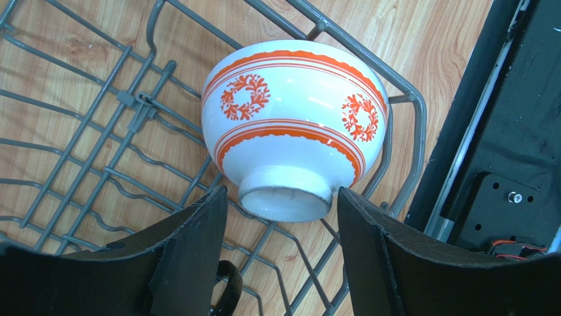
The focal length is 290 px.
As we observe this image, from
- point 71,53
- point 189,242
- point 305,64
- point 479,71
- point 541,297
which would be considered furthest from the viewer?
point 479,71

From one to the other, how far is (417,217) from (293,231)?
0.115m

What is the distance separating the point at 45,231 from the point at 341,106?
22.9 cm

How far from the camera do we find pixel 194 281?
3.60 inches

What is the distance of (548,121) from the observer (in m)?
0.259

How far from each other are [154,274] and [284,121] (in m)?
0.079

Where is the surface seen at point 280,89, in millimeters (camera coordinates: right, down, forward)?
(-2, -30, 122)

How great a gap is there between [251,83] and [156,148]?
4.87 inches

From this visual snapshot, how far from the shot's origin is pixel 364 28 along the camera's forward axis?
22.5 centimetres

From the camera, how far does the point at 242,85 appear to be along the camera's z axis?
0.127 m

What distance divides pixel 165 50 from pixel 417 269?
212 mm

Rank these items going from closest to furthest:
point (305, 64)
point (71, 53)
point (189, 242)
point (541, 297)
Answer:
point (541, 297) < point (189, 242) < point (305, 64) < point (71, 53)

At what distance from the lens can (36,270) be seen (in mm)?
37

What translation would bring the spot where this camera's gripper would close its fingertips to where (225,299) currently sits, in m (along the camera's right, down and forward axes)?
(-0.036, 0.067, 0.026)

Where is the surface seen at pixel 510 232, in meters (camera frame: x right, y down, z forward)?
(0.213, 0.068, 0.264)

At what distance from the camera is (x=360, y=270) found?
0.346 feet

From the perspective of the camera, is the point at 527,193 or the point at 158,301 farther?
the point at 527,193

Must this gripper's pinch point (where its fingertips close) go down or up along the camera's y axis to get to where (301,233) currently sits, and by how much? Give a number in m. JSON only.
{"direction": "down", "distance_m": 0.043}

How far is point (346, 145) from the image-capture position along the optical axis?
131 mm

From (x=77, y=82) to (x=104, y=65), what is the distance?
0.022 meters

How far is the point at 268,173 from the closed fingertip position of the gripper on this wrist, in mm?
24

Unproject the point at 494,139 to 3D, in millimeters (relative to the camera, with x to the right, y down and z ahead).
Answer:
(190, -19, 255)

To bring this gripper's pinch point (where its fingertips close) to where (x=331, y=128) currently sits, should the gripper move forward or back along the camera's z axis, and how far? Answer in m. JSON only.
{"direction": "back", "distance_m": 0.023}

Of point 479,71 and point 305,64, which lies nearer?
point 305,64

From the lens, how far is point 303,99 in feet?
0.403

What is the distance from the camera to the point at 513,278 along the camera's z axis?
41 millimetres

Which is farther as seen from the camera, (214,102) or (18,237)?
(18,237)
